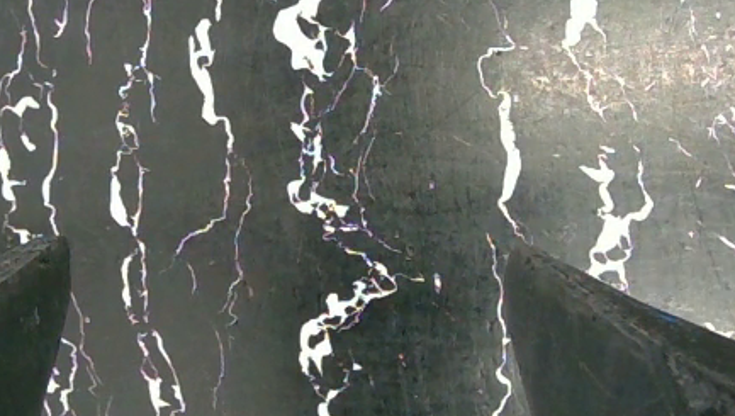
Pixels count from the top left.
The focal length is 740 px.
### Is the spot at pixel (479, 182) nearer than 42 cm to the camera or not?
yes

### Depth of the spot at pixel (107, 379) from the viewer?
38.3 cm

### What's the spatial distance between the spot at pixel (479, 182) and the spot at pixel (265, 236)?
10.6 cm

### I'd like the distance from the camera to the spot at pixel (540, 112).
32.8 cm

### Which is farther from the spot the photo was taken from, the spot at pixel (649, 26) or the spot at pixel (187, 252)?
the spot at pixel (187, 252)

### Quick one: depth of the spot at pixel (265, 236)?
35.8 cm

